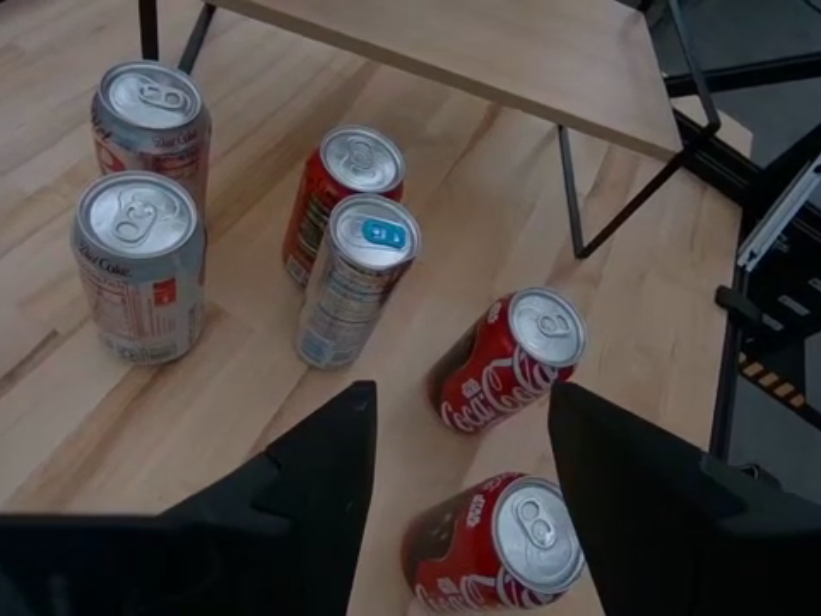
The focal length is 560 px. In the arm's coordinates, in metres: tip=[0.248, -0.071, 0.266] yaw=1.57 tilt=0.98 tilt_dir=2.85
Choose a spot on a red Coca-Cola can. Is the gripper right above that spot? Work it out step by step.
Red Coca-Cola can: at (490, 546)
Spot straight below the gripper: (250, 580)
Offset right in the picture ~ 0.091 m
Offset up in the picture ~ 0.005 m
Picture right, in the arm's axes = (cos(yaw), sin(yaw)) = (cos(1.57), sin(1.57)) = (0.001, 1.000)
Picture up, in the arm's axes = (-sin(yaw), cos(yaw)) = (-1.000, 0.001)
Move = offset right * picture right + offset up * picture up = 0.091 * (0.001, 1.000) + 0.005 * (-1.000, 0.001) = (-0.005, 0.091) m
Target = tip + move = (0.248, -0.071) + (-0.005, 0.091) = (0.243, 0.020) m
Distance to move = sqrt((-0.005)**2 + 0.091**2) = 0.091 m
Lined up (within 0.02 m)? 0.091 >= 0.02, so no
